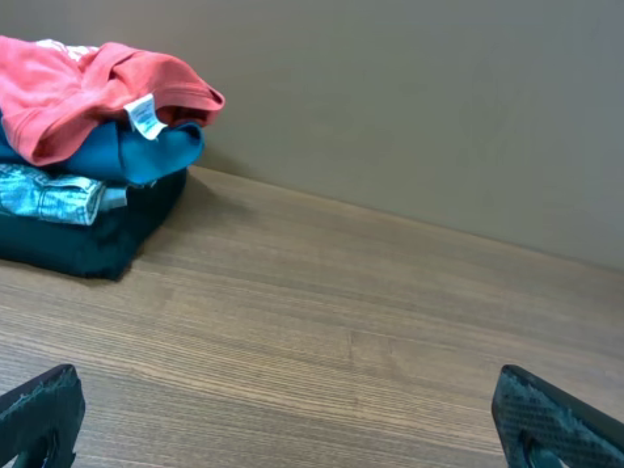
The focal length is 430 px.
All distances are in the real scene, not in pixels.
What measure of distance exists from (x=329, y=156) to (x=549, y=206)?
1.098 ft

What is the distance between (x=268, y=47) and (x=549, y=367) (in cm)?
47.7

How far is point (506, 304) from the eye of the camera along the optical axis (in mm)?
510

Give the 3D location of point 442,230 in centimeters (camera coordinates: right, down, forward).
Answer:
(19.5, -0.6, 64.8)

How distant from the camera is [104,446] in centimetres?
23.9

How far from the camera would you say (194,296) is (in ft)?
1.215

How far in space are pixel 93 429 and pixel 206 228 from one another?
0.842ft

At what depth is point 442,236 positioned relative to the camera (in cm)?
62.9

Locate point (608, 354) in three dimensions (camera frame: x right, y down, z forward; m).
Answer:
(0.325, 0.132, 0.477)

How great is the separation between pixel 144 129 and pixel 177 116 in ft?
0.214

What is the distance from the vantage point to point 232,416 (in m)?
0.280

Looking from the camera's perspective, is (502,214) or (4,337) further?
(502,214)

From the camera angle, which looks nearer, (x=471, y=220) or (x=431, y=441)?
(x=431, y=441)

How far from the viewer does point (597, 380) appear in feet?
1.410

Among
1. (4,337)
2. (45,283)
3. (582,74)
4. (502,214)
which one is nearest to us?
(4,337)

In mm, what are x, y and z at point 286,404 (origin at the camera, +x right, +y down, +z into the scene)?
(-18, 121, 301)

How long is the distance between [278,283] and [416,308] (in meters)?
0.148

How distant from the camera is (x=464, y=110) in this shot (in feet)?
1.871

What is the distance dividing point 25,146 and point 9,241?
7.9 cm

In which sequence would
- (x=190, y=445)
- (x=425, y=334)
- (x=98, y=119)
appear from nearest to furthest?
(x=190, y=445) → (x=98, y=119) → (x=425, y=334)

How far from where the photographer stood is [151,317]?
0.334 meters

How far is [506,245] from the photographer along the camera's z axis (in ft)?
2.184

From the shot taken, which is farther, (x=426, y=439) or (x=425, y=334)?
(x=425, y=334)
